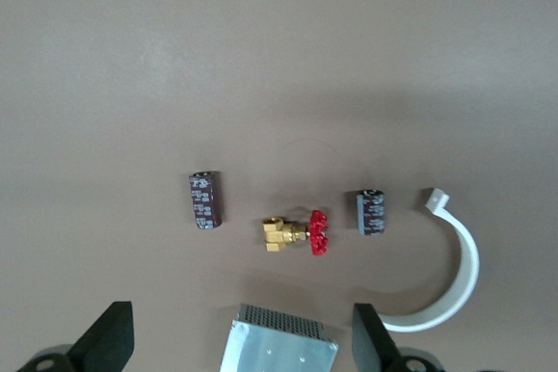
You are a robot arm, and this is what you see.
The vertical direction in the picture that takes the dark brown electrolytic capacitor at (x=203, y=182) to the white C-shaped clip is down.
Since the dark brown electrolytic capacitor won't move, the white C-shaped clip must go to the left in the image to meet it.
